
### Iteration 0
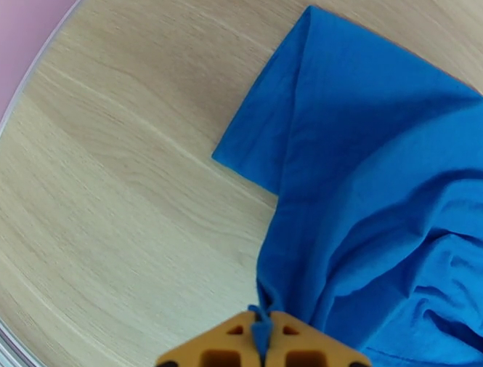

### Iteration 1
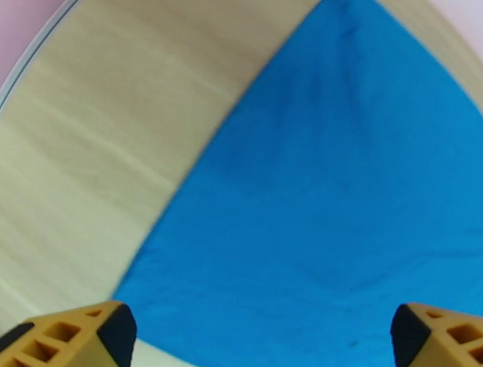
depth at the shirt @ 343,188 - 28.8cm
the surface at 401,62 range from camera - 30.9cm
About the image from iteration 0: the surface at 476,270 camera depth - 19.7cm
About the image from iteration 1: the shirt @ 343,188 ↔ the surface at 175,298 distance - 19.0cm
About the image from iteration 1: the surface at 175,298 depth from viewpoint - 25.6cm
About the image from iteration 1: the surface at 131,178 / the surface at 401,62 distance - 32.5cm
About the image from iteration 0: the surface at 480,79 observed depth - 20.3cm
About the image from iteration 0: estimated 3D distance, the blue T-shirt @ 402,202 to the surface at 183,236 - 16.0cm
